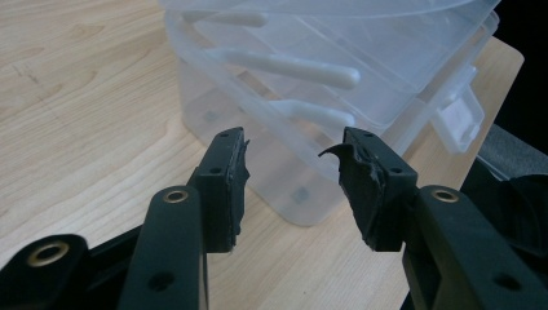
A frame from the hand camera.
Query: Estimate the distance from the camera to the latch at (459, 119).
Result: 25.0 centimetres
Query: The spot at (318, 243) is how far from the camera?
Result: 23.3 centimetres
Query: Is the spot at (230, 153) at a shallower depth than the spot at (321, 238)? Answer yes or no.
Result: Yes
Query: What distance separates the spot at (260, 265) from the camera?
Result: 21.4 centimetres
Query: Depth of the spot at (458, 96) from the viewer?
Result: 22.0 centimetres
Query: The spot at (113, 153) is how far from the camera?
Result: 24.0 centimetres
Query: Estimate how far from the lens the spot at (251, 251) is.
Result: 21.8 centimetres
